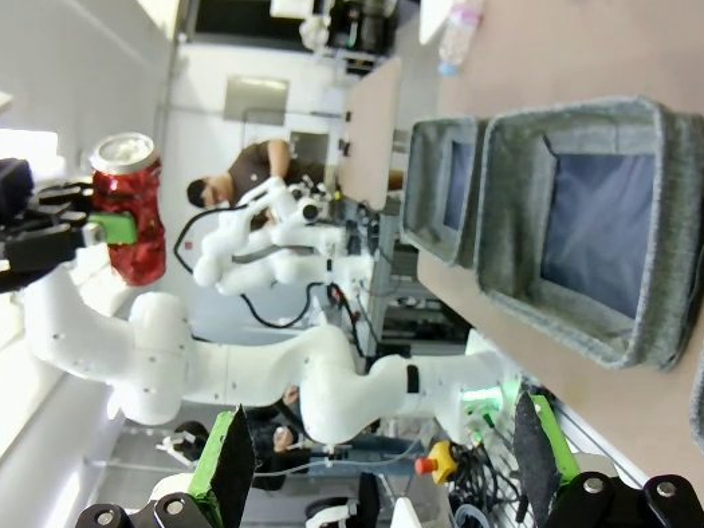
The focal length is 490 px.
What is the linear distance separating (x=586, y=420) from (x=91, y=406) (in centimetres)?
392.0

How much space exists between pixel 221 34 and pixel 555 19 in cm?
594.9

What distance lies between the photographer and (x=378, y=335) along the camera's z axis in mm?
2065

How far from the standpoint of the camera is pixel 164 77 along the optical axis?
18.135ft

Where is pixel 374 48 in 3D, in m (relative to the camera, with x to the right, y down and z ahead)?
(0.249, -2.390, 5.098)

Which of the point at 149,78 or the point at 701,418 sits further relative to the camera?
the point at 149,78

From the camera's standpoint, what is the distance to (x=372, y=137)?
6.969 ft

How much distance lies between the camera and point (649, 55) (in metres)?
0.397

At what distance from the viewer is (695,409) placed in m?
0.251

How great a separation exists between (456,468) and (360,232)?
1.315 metres

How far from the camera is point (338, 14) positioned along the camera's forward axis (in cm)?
492.9

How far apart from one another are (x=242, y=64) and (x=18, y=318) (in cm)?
442.6

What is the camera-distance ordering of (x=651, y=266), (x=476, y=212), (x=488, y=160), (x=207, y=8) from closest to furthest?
(x=651, y=266)
(x=488, y=160)
(x=476, y=212)
(x=207, y=8)

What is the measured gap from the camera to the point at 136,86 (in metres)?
4.465

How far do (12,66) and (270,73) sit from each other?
4076 millimetres

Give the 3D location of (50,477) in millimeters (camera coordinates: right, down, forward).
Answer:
(-1956, 1355, 2530)

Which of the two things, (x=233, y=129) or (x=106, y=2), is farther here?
(x=233, y=129)

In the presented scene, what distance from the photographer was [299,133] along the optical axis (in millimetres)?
6114

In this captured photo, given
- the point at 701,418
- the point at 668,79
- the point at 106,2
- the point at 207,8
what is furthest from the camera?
the point at 207,8

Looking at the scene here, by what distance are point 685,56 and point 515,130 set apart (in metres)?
0.241

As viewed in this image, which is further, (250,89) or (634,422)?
(250,89)

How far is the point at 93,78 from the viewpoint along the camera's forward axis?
129.73 inches

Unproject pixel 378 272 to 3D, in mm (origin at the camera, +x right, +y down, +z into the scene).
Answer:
(108, 35, 1984)
